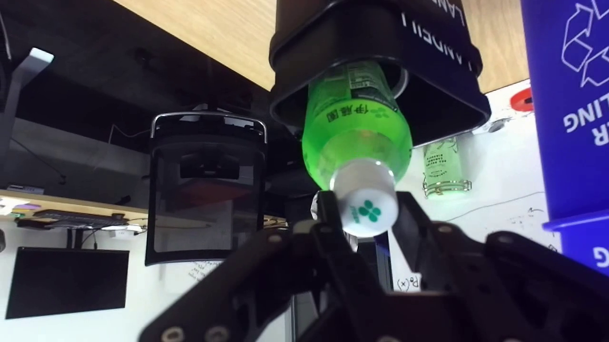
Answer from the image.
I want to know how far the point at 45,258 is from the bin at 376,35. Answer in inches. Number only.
86.1

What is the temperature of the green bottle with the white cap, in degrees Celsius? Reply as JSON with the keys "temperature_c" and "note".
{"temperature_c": null, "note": "The photo can't show the bottle's temperature."}

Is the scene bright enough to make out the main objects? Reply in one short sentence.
Yes, the scene is lit well enough to make out the main objects, though some areas are dark.

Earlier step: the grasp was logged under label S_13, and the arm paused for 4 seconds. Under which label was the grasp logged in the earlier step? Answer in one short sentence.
The grasp was logged under label S_13.

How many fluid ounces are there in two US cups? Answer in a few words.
16 fluid ounces

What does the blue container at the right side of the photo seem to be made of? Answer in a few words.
Plastic, by the look of it.

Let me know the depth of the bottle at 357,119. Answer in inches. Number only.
7.2

